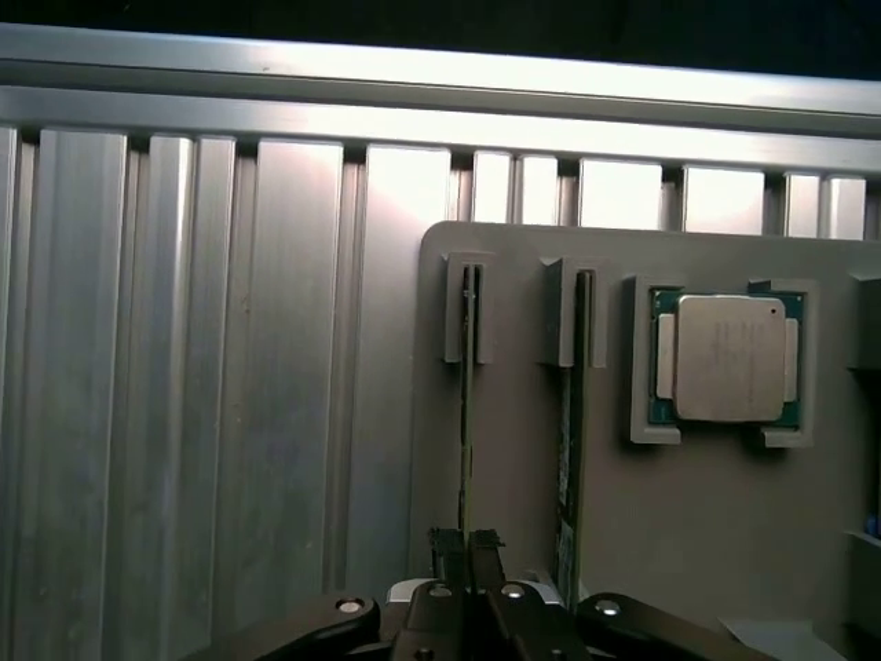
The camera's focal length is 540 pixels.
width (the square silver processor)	39 mm
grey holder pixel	(516, 441)
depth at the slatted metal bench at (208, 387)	196 mm
